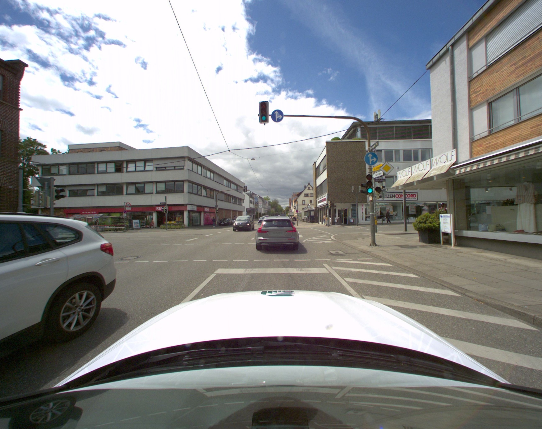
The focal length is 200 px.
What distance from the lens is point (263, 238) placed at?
8014 millimetres

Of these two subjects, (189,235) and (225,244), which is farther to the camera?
(189,235)

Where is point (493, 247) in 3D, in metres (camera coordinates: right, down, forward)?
(6.98, 1.07, 6.48)

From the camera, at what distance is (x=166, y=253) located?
8610mm

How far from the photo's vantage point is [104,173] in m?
34.8

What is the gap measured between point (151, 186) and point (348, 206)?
3029 centimetres

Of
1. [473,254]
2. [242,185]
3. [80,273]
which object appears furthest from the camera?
[242,185]

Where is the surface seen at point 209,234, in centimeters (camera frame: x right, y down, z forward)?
(-581, 183, 1788)

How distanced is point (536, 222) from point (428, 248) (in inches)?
105

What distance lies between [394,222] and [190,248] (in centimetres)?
2541

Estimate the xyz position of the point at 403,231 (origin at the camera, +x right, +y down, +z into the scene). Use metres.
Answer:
(9.03, 1.27, 14.29)

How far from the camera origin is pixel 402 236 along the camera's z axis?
11.0m

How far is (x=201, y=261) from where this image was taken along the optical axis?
6778mm

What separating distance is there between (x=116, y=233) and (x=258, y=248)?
542 cm

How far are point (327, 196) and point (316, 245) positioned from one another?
51.6ft

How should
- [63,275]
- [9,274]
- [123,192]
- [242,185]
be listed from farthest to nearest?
1. [242,185]
2. [123,192]
3. [63,275]
4. [9,274]

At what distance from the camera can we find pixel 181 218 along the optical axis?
104 ft

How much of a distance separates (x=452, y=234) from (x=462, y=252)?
1.23m

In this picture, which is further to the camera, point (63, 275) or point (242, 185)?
point (242, 185)

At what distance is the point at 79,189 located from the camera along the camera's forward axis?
33.4 meters

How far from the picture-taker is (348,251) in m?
8.09

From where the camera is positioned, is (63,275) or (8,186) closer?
(63,275)

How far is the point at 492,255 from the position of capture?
5.87m
